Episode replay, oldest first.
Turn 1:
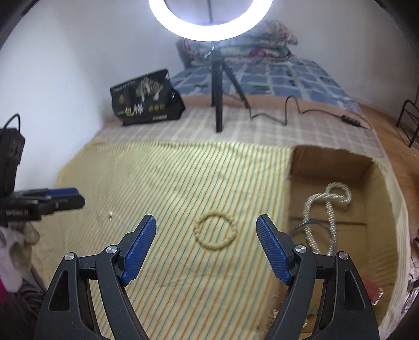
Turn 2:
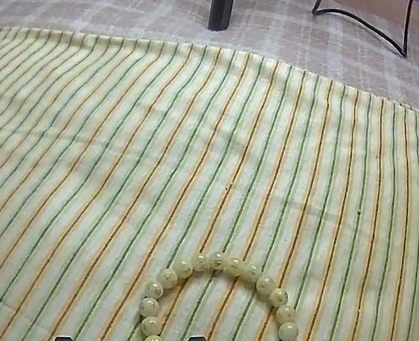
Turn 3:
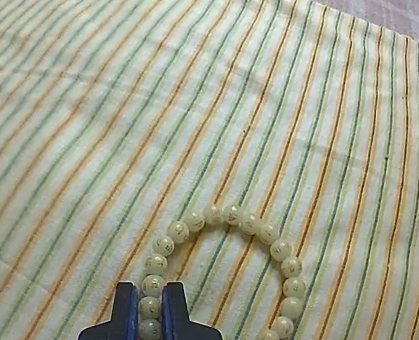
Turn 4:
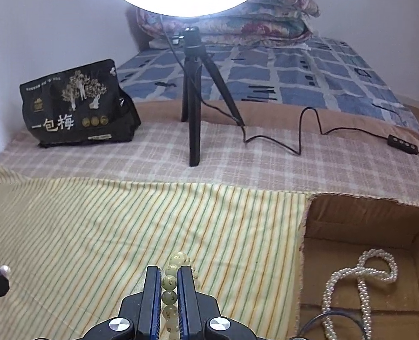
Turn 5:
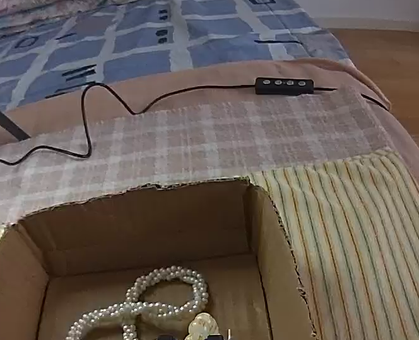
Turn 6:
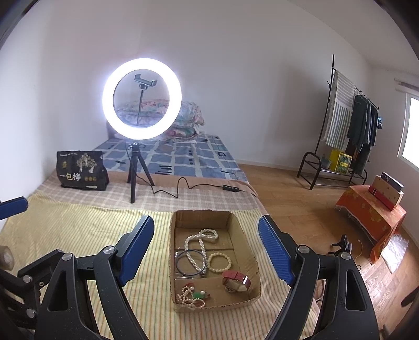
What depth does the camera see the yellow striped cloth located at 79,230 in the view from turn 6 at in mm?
Depth: 331 mm.
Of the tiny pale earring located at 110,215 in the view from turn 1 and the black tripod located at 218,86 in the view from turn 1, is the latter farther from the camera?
yes
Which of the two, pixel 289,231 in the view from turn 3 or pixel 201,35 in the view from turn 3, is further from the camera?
Pixel 201,35 in the view from turn 3 is the farther one.
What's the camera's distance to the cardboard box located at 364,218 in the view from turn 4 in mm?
Around 232 mm.
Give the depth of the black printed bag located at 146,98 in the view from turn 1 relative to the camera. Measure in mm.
The camera is 410 mm from the black printed bag located at 146,98 in the view from turn 1.
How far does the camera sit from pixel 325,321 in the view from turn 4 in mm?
186 mm from the camera.
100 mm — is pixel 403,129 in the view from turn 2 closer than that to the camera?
no
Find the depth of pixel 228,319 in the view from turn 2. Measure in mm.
Somewhere near 145 mm.
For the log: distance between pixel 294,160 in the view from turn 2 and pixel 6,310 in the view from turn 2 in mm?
I'd say 154 mm.
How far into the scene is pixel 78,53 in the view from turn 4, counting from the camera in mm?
It's 726 mm away.
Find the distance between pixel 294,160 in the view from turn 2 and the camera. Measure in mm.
About 203 mm.
